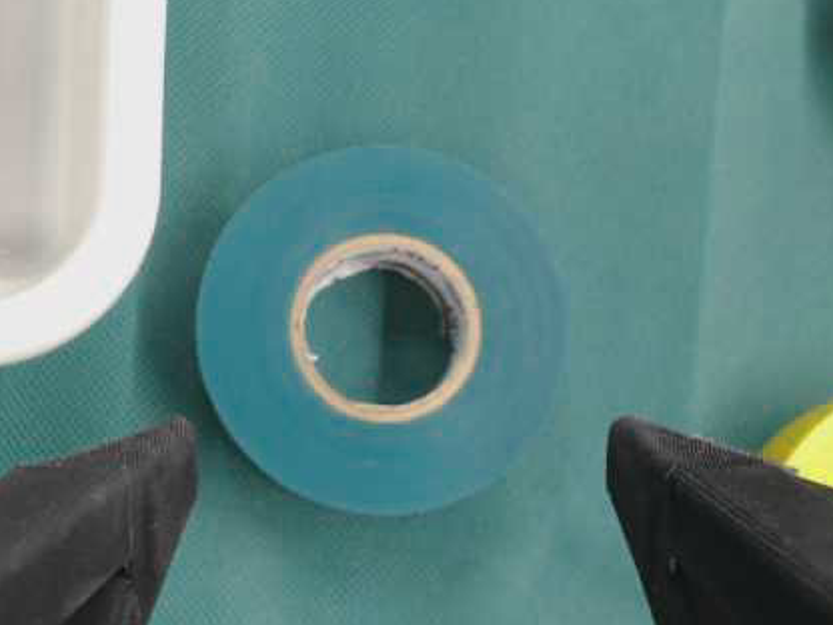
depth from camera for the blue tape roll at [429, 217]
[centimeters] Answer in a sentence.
By my estimate, the blue tape roll at [429, 217] is 25.0 centimetres from the camera.
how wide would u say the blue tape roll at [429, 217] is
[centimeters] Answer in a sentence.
The span of the blue tape roll at [429, 217] from edge to edge is 7.1 centimetres.
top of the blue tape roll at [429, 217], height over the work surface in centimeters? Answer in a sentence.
Measured up from the work surface, the highest point of the blue tape roll at [429, 217] is at 1.8 centimetres.
